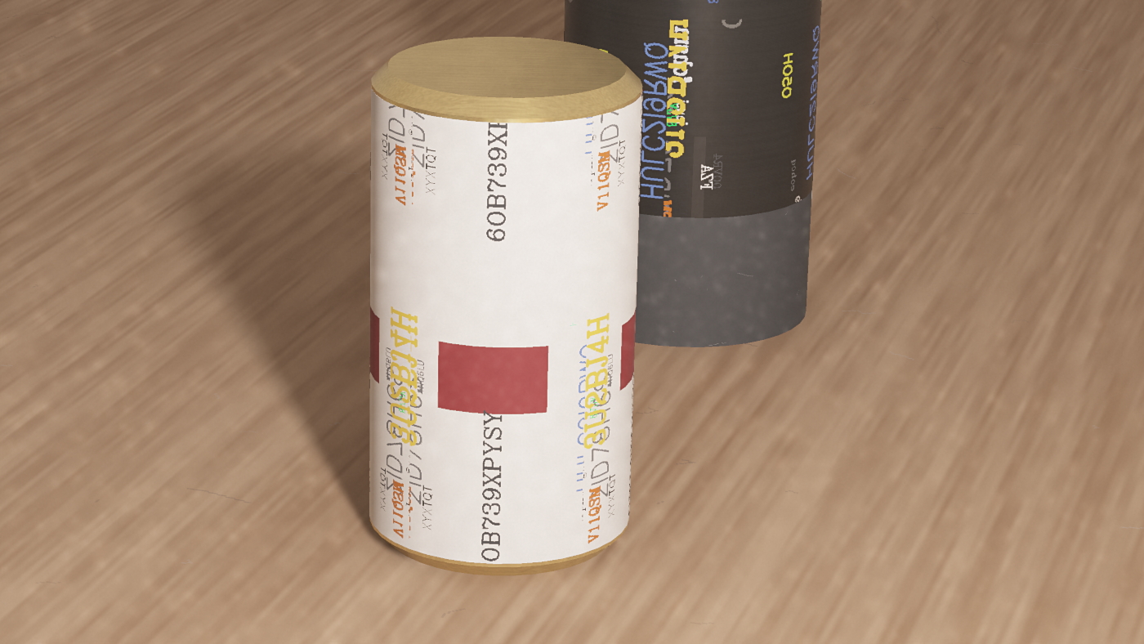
1. How far apart are the can at pixel (502, 302) and the surface at (530, 207) in real space, point to point? I need it in centimetres. Number only.
2.4
2. Length of the straight line joining the surface at (466, 73) and the surface at (475, 391)? I need it in centimetres. Number only.
7.7
3. Could you tell me how far apart the surface at (426, 507) and the surface at (1133, 482) really are? I need it in centimetres. Number only.
20.0
4. Looking at this photo, what's the depth of the can at pixel (502, 302)? I need it in centimetres. Number only.
79.4
5. Estimate the distance between the camera and the surface at (750, 236). I need it in centimetres. Number only.
97.8
6. How far does the camera sit from the surface at (823, 535)? I need it in centimetres. Number only.
85.1
